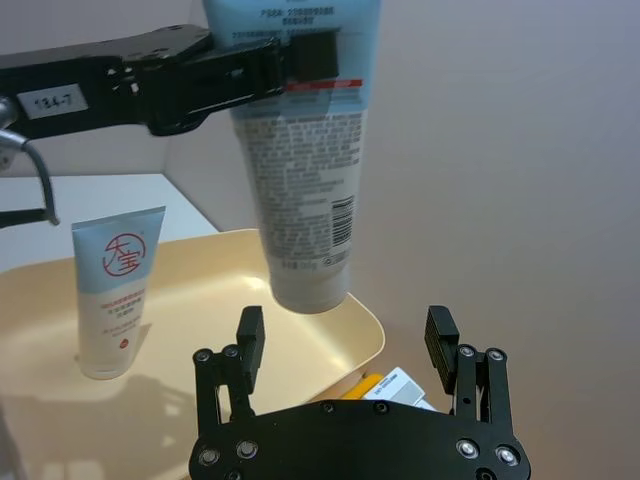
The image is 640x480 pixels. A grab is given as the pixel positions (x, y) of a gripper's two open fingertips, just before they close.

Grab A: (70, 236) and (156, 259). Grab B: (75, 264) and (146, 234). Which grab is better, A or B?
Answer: A

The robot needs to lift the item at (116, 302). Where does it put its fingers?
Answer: [[60, 260], [174, 242]]

